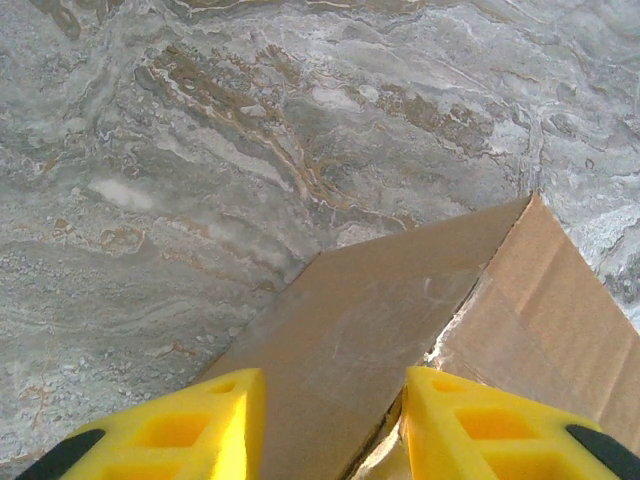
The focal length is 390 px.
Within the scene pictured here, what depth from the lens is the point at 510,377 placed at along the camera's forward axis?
0.10 m

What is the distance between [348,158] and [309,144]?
0.102 feet

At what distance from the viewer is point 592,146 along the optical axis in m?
0.41

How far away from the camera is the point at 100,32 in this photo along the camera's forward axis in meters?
0.22

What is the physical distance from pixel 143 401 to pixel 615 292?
44.3 cm

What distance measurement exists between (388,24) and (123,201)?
243 mm

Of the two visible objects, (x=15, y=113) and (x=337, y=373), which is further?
(x=15, y=113)

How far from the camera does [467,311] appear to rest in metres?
0.10

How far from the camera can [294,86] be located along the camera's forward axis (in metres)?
0.27

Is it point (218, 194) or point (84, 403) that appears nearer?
point (84, 403)

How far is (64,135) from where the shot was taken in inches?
8.28

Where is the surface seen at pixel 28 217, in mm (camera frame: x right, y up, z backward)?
(-153, 12, -200)

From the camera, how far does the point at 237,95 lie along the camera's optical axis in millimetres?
254

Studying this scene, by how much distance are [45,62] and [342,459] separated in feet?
0.81

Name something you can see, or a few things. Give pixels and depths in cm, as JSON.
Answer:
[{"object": "box", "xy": [371, 330], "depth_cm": 11.9}]

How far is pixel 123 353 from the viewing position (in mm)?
211

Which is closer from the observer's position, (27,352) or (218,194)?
(27,352)

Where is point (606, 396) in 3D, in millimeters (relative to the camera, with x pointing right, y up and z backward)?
(87, -48, -119)
